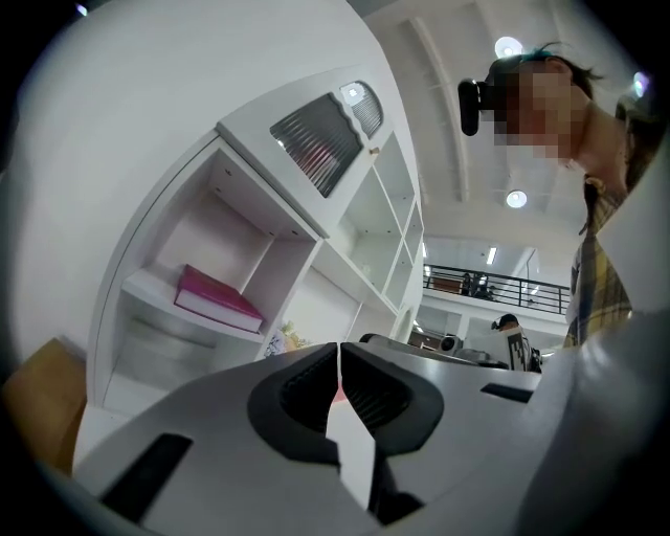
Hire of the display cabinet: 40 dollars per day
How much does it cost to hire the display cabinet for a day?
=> 40 dollars
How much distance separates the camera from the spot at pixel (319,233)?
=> 34.2 centimeters
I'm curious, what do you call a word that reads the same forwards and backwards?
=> It is called a palindrome.
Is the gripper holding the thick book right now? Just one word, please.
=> No
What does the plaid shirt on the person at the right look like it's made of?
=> Woven fabric
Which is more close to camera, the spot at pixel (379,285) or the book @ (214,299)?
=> the book @ (214,299)
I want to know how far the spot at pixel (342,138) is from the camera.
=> 33.4 centimeters
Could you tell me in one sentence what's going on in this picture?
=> A gripper faces a white shelving unit with a dark pink book on it, while a person in a plaid shirt stands at the right in a bright indoor space.
